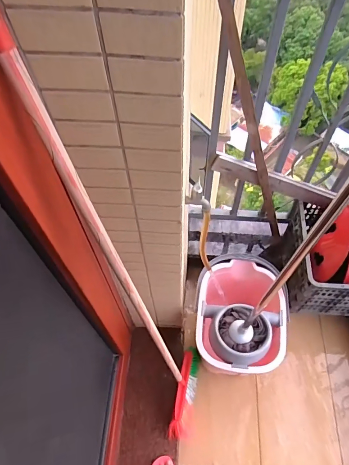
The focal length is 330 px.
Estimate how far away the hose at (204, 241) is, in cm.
101.2
